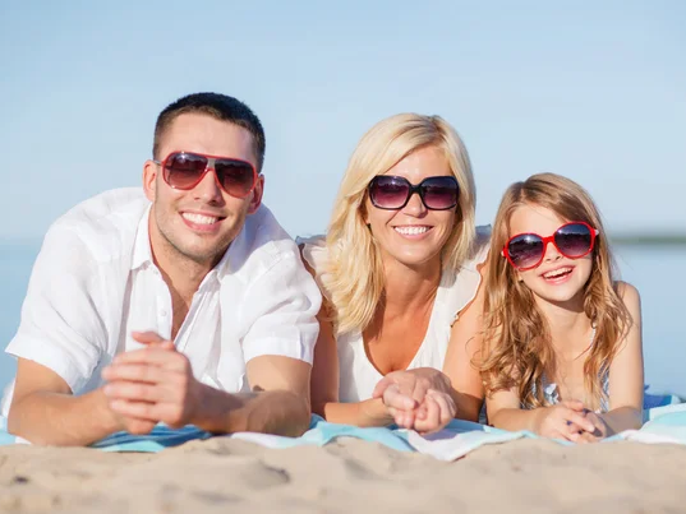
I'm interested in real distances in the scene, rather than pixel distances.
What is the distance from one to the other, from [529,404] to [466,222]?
1085 millimetres

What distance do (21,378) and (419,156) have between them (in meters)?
2.37

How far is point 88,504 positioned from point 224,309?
1730mm

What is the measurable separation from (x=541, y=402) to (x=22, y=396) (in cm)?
270

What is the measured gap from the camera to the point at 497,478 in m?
2.87

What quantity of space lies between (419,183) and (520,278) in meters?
0.80

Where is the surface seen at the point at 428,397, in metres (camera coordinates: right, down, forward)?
(0.37, 0.60, 3.70)

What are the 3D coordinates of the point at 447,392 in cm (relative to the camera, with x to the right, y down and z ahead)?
(54, 70, 446)

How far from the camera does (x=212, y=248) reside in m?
4.17

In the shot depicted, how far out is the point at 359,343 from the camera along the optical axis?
5.09 metres

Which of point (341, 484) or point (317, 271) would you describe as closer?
point (341, 484)

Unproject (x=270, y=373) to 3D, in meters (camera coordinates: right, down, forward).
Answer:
(-0.33, 0.53, 3.96)

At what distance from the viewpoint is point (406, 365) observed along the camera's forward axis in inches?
205

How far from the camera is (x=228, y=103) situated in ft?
14.0

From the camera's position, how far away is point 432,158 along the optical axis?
4.82 meters

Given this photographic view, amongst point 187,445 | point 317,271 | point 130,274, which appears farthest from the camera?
point 317,271

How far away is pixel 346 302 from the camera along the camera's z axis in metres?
4.94

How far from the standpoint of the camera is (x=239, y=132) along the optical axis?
13.9ft

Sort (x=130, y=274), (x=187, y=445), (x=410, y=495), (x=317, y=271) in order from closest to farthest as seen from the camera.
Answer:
1. (x=410, y=495)
2. (x=187, y=445)
3. (x=130, y=274)
4. (x=317, y=271)

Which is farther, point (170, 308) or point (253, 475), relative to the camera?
point (170, 308)

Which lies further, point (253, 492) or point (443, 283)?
point (443, 283)

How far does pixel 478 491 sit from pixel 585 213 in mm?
2403

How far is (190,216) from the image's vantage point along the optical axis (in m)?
4.15
